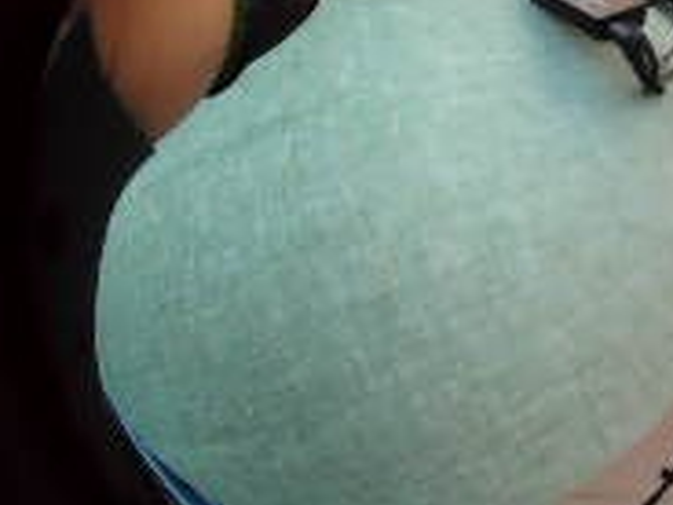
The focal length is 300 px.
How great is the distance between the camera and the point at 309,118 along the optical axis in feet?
0.473

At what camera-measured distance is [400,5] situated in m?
0.149

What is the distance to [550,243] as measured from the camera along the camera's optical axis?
0.102m

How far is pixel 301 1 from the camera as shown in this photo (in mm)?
157

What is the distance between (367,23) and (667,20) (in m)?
0.305

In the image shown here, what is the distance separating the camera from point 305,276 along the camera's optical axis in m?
0.130

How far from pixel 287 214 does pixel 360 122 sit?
0.054 metres

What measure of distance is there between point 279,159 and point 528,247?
0.399 feet

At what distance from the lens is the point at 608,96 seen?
101 mm

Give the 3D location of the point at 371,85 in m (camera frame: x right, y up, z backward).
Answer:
(0.012, 0.083, -0.140)

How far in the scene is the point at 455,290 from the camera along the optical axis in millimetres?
112

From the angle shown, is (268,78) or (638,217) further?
(268,78)

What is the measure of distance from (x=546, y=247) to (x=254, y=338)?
0.133 m

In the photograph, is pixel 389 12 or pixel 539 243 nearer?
pixel 539 243

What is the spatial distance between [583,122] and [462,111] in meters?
0.067

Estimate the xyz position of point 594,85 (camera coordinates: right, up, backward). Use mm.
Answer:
(137, 95, -104)

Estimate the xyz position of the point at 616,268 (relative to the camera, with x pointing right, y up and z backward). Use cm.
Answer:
(11.8, -1.4, -9.1)

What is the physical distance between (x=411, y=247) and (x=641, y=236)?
0.113m

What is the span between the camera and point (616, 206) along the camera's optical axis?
9.4cm

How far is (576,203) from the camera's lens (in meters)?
0.101
